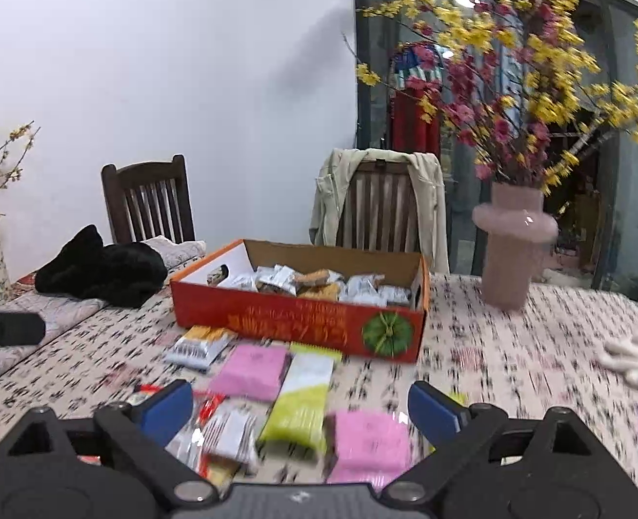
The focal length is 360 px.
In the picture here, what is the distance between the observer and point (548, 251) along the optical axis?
10.252ft

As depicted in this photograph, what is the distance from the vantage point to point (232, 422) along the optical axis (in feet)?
0.90

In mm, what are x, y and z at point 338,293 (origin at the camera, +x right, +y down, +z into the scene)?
(30, 52, 558)

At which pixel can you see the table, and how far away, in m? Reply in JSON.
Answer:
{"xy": [496, 352], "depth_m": 0.416}

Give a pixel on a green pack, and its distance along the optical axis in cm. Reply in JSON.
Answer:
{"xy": [301, 401], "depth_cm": 30.0}

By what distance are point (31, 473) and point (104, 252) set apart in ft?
2.19

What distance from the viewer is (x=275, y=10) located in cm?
168.2

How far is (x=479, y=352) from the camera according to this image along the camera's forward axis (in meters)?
0.41

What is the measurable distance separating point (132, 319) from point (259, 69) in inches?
67.35

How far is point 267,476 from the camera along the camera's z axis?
242 millimetres

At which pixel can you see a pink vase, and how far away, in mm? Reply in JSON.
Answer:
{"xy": [513, 250], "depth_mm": 516}

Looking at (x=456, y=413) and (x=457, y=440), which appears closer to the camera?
(x=457, y=440)

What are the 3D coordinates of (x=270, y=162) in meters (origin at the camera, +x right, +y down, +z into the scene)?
(-0.257, -0.534, 1.930)

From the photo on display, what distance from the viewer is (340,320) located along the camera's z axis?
0.40m

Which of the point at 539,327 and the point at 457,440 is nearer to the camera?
the point at 457,440

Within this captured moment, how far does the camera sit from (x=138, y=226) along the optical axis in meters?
1.07

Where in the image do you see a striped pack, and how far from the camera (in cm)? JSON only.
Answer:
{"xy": [198, 345], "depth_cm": 38.5}

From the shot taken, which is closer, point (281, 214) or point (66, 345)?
point (66, 345)

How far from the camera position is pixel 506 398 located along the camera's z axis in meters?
0.33

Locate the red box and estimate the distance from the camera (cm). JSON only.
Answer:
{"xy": [301, 323], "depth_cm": 41.4}

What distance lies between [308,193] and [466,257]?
41.04 inches

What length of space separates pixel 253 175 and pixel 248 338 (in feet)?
5.33
